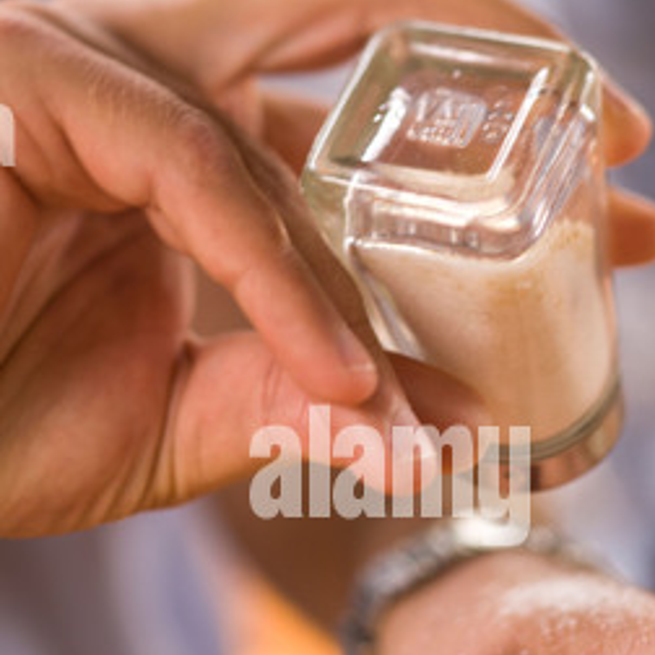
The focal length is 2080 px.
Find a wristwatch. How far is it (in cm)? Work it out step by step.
Location: (430, 570)
Opposite edges: (341, 627), (549, 528)
Size in pixels = sqrt((549 - 341)^2 + (627 - 528)^2) = 230 px
Real size ≈ 4.9 cm
Depth = focal length * real size / size in pixels = 2080 * 4.9 / 230 = 44.3 cm
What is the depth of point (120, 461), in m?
0.398
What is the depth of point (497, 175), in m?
0.344
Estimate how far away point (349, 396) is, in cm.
34.8
